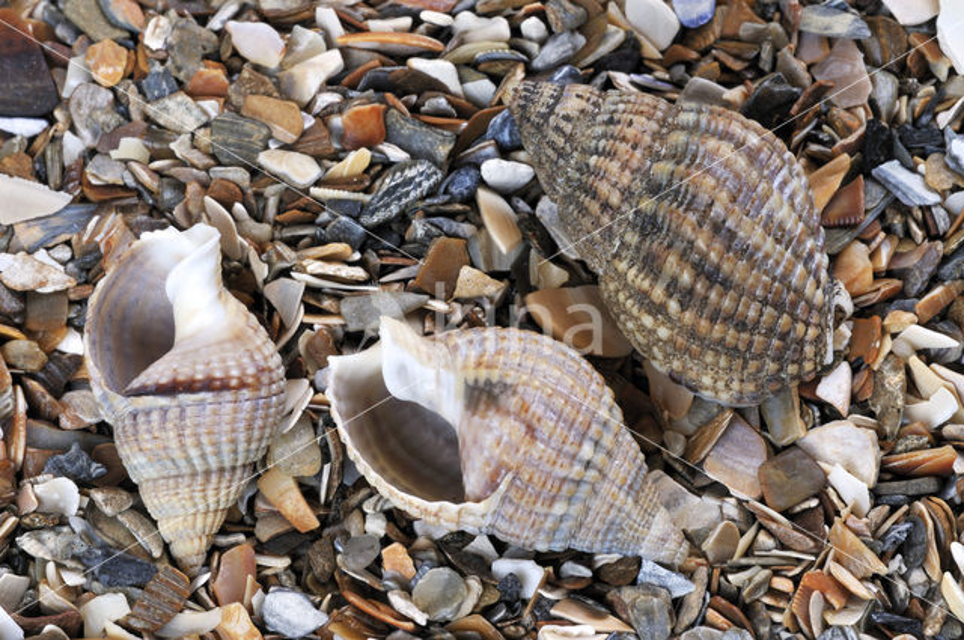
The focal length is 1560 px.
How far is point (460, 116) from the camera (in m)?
0.107
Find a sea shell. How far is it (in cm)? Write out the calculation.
Position in the image: (499, 440)
Opposite edges: (330, 365), (686, 542)
Span in pixels = √((686 − 330)² + (542 − 365)²) = 398 px
Real span ≈ 2.4 cm
Depth = focal length × real span / span in pixels = 1560 × 2.4 / 398 = 9.4 cm
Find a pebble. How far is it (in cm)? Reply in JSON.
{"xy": [378, 307], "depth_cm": 10.2}
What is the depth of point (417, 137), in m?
0.105
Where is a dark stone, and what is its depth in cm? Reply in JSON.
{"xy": [401, 192], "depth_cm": 10.3}
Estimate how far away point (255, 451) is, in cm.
9.9
